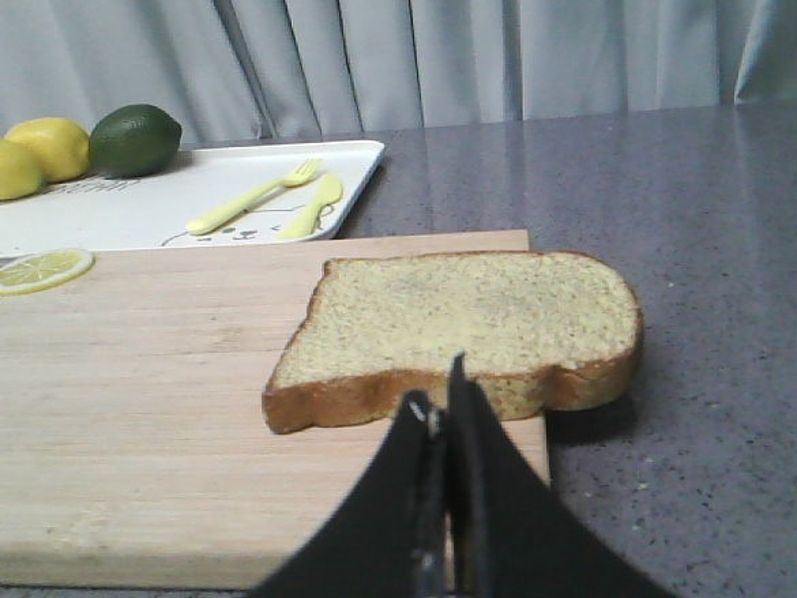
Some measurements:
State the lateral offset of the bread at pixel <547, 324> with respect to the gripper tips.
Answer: right by 0.041 m
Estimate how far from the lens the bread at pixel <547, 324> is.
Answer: 0.262 m
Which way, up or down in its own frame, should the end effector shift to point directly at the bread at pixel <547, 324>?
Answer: down
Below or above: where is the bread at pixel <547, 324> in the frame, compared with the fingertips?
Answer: above
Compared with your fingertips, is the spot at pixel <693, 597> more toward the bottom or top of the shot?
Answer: bottom
